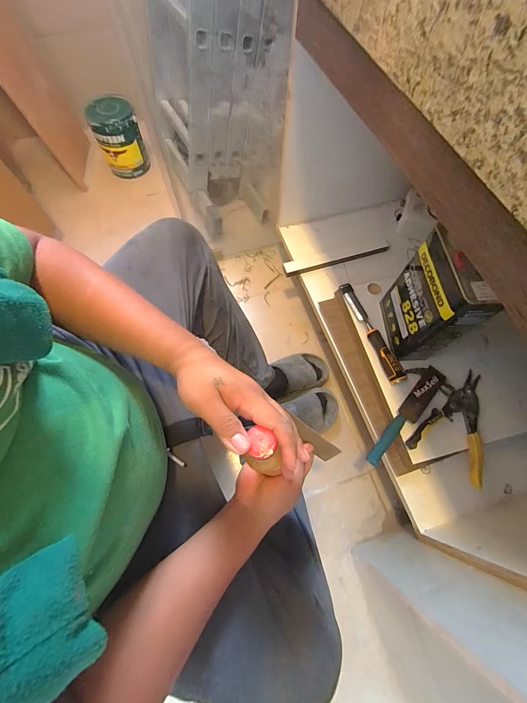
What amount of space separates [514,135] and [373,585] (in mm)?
745

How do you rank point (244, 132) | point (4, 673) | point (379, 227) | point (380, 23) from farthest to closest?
1. point (244, 132)
2. point (379, 227)
3. point (380, 23)
4. point (4, 673)

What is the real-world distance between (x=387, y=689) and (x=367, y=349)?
0.725 metres

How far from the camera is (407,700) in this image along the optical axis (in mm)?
560

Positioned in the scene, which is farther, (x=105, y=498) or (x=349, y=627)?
(x=349, y=627)

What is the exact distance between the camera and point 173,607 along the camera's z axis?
0.956 ft

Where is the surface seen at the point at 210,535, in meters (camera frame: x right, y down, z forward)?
(-0.067, 0.233, 0.352)

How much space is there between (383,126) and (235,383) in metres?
0.384

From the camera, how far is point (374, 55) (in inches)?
11.77

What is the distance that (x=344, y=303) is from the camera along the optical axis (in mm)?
718

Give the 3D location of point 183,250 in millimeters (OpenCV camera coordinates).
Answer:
(-144, -182, 501)

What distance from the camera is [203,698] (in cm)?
32.5

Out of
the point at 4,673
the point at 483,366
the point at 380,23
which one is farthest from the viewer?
the point at 483,366

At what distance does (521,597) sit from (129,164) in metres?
1.589

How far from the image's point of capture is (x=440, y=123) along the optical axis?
24.8cm

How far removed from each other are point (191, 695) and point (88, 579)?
22.6 centimetres

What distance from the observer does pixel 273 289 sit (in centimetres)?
95.0

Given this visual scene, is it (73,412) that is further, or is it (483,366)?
(483,366)

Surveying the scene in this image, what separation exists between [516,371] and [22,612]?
881 mm

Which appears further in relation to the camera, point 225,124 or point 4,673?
point 225,124

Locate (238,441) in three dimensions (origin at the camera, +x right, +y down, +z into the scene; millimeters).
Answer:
(-22, 80, 246)

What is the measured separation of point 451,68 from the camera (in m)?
0.228

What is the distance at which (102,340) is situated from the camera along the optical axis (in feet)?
1.055
